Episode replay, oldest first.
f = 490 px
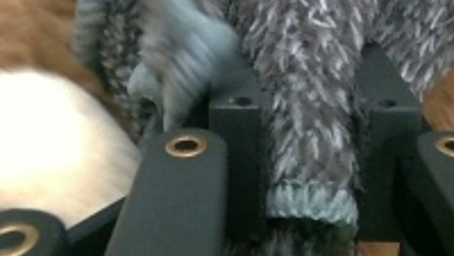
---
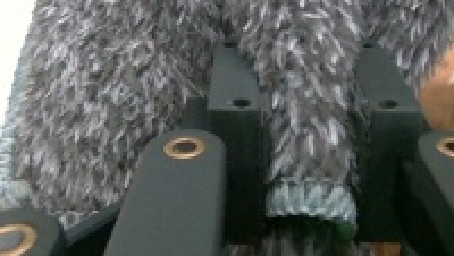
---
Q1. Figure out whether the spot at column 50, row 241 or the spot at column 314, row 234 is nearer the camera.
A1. The spot at column 50, row 241, by the look of it.

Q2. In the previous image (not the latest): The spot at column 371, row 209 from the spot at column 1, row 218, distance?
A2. Best guess: 0.058 meters.

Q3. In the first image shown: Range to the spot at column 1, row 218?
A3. Estimated at 0.070 meters.

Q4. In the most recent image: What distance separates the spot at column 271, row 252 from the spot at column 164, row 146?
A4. My estimate is 0.027 meters.

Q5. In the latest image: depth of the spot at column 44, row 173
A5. Roughly 0.108 meters from the viewpoint.

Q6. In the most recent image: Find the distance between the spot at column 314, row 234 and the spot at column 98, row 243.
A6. About 0.035 meters, straight-line.

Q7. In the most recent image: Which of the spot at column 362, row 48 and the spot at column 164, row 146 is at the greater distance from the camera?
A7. The spot at column 362, row 48 is the farther one.

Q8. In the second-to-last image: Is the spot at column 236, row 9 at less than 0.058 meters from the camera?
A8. No.

